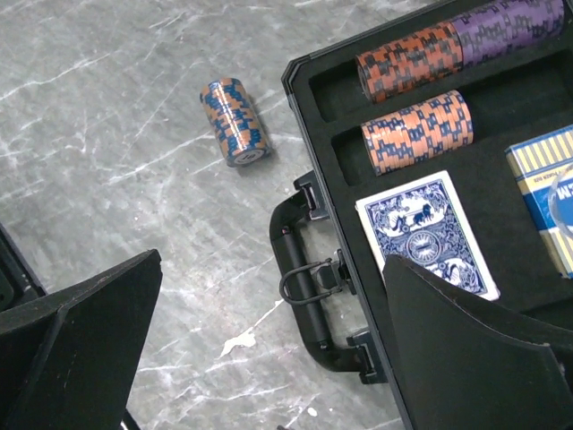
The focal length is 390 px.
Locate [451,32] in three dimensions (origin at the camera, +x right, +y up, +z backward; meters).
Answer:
(0.113, 0.124, -0.263)

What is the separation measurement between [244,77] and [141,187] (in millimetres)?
144

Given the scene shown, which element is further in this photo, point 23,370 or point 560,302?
point 560,302

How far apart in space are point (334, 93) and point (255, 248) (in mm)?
147

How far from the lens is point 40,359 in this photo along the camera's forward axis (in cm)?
7.8

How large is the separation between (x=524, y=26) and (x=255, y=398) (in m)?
0.345

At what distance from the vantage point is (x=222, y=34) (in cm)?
37.2

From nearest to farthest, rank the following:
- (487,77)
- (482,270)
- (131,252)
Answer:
1. (482,270)
2. (487,77)
3. (131,252)

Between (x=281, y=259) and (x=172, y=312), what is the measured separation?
4.63 inches

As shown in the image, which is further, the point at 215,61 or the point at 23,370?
the point at 215,61

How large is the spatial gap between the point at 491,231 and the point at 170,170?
27.5 cm

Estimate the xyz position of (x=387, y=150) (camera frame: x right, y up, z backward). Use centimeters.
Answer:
(6.8, 4.4, -26.2)

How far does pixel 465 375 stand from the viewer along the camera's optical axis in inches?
3.25

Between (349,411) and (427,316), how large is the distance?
0.249 m

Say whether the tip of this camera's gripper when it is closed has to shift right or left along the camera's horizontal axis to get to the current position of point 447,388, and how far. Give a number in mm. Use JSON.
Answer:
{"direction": "right", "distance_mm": 44}

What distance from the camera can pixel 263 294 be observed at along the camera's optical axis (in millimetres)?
338

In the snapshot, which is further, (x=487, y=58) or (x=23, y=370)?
(x=487, y=58)

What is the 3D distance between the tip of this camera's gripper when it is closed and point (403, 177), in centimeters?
15.8

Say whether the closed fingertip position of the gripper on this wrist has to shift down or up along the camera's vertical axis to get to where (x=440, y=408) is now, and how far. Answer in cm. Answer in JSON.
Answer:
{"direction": "down", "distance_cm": 3.0}

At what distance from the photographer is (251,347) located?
1.100 feet

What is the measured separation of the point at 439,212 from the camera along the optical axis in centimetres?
26.0

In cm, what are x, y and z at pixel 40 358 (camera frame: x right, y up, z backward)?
(-5.0, -2.9, -7.8)

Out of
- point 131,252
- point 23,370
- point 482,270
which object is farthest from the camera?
point 131,252

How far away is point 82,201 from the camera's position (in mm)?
383

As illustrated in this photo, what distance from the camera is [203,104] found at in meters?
0.333

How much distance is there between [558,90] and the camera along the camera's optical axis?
0.281 meters

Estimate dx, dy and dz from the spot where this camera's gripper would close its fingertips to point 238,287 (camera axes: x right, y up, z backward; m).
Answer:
(-0.036, -0.046, -0.194)
